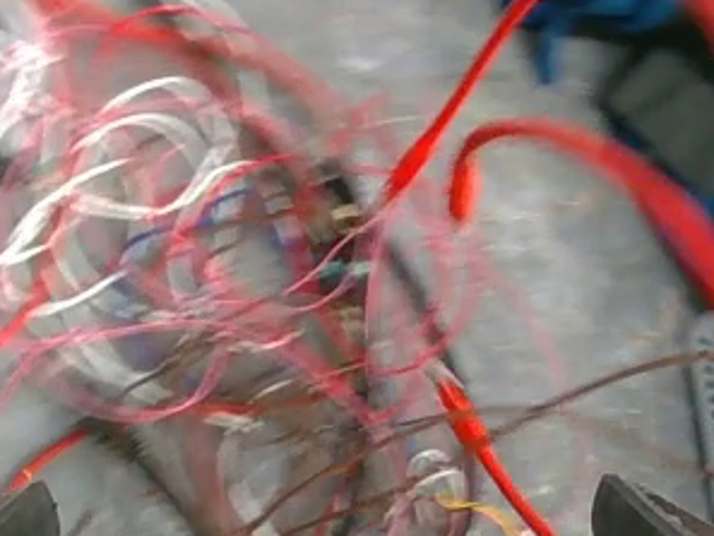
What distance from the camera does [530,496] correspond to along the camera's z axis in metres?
0.49

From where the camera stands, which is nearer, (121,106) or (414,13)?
(121,106)

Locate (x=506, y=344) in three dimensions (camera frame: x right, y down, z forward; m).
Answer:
(0.081, 0.043, 0.519)

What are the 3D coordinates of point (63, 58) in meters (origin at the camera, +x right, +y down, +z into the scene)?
(-0.110, -0.077, 0.362)

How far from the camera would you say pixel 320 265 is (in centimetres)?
41.8

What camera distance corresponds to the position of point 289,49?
46.3 cm

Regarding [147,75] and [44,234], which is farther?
[147,75]

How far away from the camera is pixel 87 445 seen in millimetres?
318

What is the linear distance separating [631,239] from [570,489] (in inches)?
8.31

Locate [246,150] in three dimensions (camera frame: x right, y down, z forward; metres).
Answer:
(-0.048, -0.050, 0.415)

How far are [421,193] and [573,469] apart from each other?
0.18 metres

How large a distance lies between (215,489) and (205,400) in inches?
1.34

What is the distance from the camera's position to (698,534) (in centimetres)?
11.4

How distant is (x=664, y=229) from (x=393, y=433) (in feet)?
1.16

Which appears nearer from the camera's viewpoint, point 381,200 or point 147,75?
point 147,75

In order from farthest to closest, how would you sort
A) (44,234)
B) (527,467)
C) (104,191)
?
1. (527,467)
2. (104,191)
3. (44,234)

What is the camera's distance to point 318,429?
389 millimetres

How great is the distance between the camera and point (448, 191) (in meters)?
0.52

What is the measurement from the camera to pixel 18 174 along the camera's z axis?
0.33 meters

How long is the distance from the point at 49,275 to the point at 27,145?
0.05 meters

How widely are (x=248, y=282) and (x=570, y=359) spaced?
0.25 m

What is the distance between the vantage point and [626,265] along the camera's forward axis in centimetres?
64.5

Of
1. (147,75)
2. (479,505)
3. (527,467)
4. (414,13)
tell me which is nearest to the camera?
(147,75)
